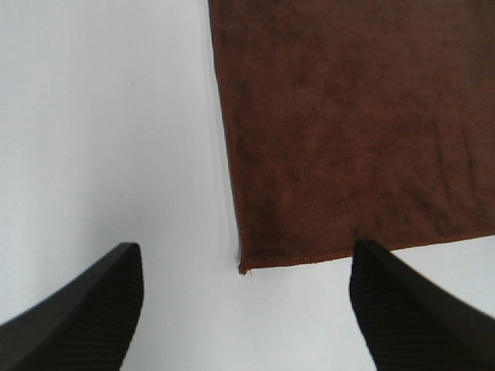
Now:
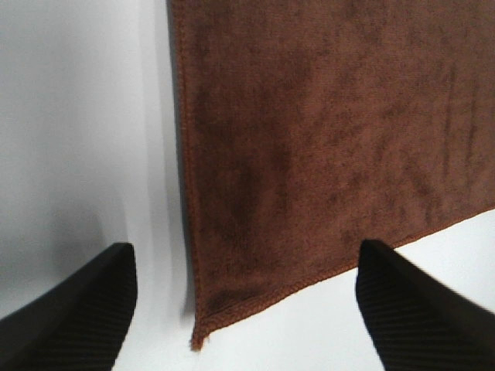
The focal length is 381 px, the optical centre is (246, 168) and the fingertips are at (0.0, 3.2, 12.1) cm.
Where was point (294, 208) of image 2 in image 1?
[306, 205]
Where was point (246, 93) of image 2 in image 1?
[265, 139]
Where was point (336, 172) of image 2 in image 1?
[337, 185]
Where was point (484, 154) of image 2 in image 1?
[492, 182]
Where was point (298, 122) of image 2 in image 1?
[302, 153]
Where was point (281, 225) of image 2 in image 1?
[298, 215]
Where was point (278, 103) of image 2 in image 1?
[286, 143]
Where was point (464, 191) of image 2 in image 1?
[477, 210]
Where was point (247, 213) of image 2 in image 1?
[272, 204]
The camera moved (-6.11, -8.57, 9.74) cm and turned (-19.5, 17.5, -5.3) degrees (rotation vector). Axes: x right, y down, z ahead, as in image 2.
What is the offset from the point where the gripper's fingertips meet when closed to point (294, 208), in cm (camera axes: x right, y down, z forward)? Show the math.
Match in image 1: (306, 205)
Lens distortion: small
Without the rotation = (306, 205) rotated by (19.5, -17.5, 5.3) degrees = (190, 72)
Disparity in y = 72 - 208 = -136 px
Pixels from centre = 72 - 168 = -96 px
Depth = (focal length * move down - pixels from centre * move ahead) / disparity = (381 * (-8.57) - (-96) * 9.74) / (-136) = (-3265.17 - (-935.04)) / (-136) = -2330.13 / (-136) = 17.1 cm
Right of the camera = (x - centre x) * depth / focal length = (294 - 246) * 17.1 / 381 = 2.2 cm
Down from the camera = (y - centre y) * depth / focal length = (208 - 168) * 17.1 / 381 = 1.8 cm
Offset = (right, down, depth) - fingertips = (2.2, 1.8, 17.1) - (0.0, 3.2, 12.1) = (2.2, -1.4, 5.0) cm
Between the fingers? no
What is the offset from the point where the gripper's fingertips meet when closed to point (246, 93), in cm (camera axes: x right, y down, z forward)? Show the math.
Match in image 1: (265, 139)
Lens distortion: small
Without the rotation = (265, 139) rotated by (19.5, -17.5, 5.3) degrees = (151, -8)
Disparity in y = -8 - 93 = -101 px
Pixels from centre = -8 - 168 = -176 px
Depth = (focal length * move down - pixels from centre * move ahead) / disparity = (381 * (-8.57) - (-176) * 9.74) / (-101) = (-3265.17 - (-1714.24)) / (-101) = -1550.93 / (-101) = 15.4 cm
Right of the camera = (x - centre x) * depth / focal length = (246 - 246) * 15.4 / 381 = 0.0 cm
Down from the camera = (y - centre y) * depth / focal length = (93 - 168) * 15.4 / 381 = -3.0 cm
Offset = (right, down, depth) - fingertips = (0.0, -3.0, 15.4) - (0.0, 3.2, 12.1) = (0.0, -6.2, 3.3) cm
Between the fingers? no
